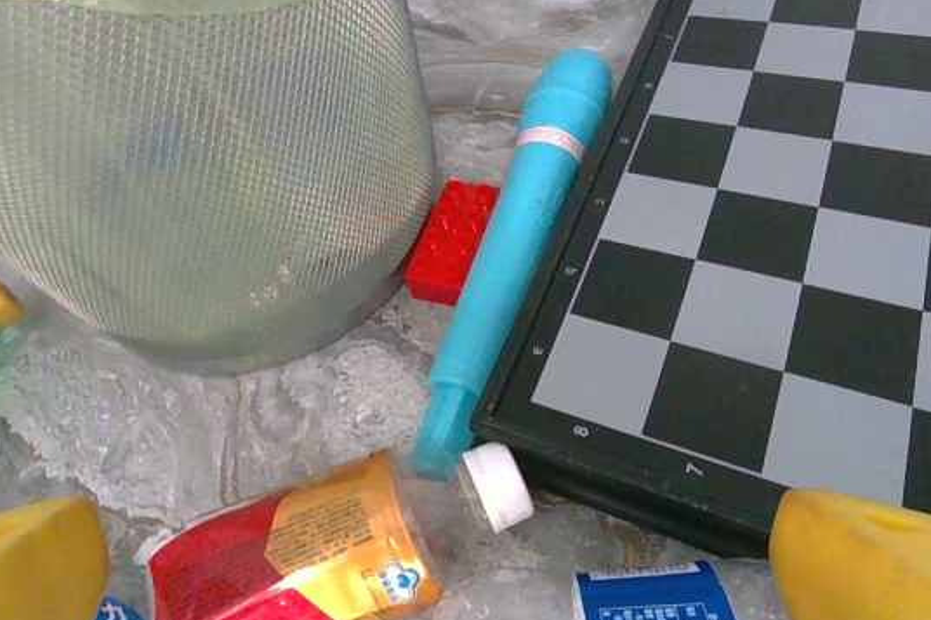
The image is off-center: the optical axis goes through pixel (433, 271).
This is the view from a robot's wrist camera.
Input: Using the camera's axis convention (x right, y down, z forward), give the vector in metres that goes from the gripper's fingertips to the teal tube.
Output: 0.038, -0.050, 0.216
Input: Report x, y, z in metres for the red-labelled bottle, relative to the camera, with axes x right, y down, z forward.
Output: -0.045, 0.095, 0.218
